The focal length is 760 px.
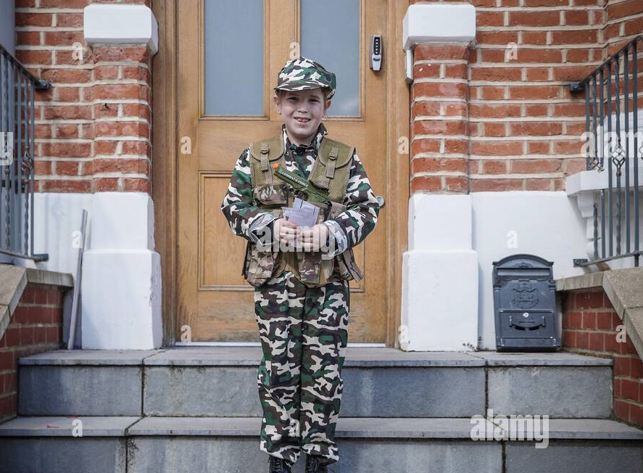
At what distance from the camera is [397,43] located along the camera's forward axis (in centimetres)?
463

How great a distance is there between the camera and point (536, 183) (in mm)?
4444

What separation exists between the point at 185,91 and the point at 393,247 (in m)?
1.56

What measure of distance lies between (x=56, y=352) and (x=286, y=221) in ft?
5.63

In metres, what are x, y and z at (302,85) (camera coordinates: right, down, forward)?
(-0.07, -0.57, 2.89)

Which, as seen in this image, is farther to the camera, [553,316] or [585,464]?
[553,316]

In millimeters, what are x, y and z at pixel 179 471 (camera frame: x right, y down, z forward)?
(-605, 1001, 3180)

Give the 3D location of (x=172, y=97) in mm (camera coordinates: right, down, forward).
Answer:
(-889, -828, 4570)

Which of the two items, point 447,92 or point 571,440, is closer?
point 571,440

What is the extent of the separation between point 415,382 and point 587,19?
2383 millimetres

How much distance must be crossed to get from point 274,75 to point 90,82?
1.08 m

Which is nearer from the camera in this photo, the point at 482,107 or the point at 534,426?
the point at 534,426

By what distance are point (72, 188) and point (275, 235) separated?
196cm

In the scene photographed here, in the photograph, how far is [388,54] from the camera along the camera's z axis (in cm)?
466

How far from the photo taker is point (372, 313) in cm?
461

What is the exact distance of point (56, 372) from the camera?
356cm

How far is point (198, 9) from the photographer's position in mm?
4665

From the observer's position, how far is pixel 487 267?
4359 mm

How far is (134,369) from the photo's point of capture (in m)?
3.57

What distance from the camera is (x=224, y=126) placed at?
4.61m

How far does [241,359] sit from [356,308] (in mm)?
1163
